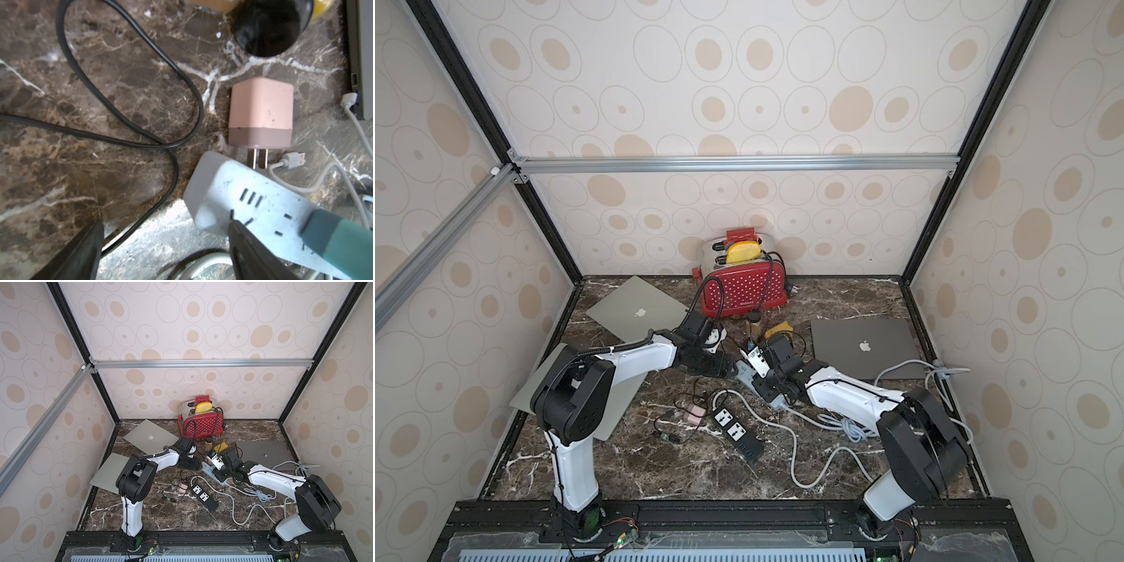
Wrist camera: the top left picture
**Question:** What's the distance from my viewpoint to the charger located at x=341, y=240?
**Answer:** about 0.091 m

**Question:** Lateral offset, tool tip to the charger located at x=341, y=240?
**Answer:** 0.103 m to the right

